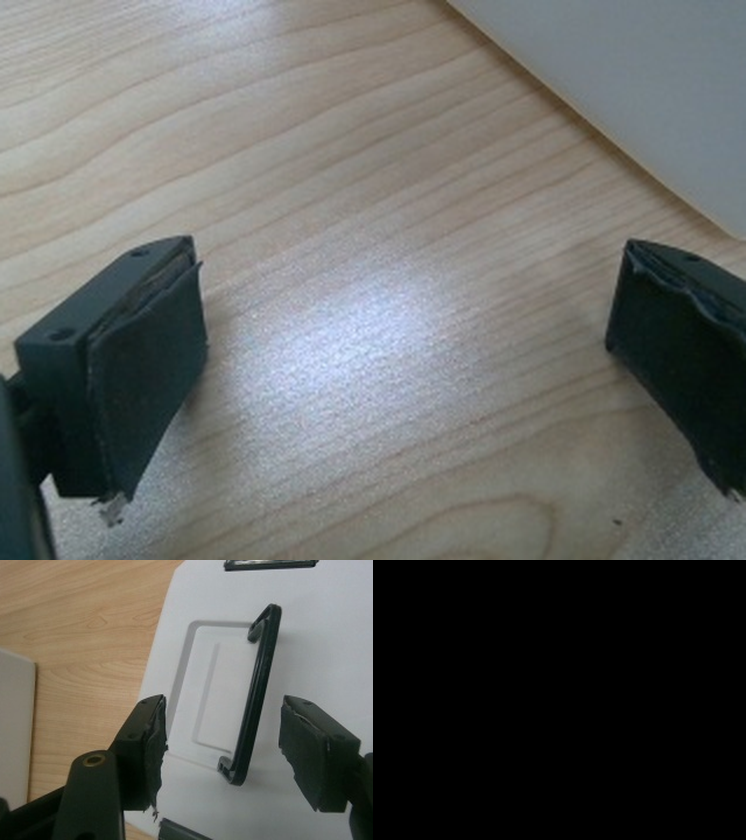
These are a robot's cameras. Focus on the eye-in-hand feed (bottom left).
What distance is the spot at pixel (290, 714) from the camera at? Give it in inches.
3.6 in
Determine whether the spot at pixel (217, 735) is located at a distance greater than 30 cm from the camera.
no
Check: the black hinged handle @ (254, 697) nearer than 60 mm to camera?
no
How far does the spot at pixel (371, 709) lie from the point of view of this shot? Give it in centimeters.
15.5 cm
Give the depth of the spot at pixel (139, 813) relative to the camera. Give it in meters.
0.198 m
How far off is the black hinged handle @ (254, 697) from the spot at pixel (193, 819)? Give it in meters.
0.101 m
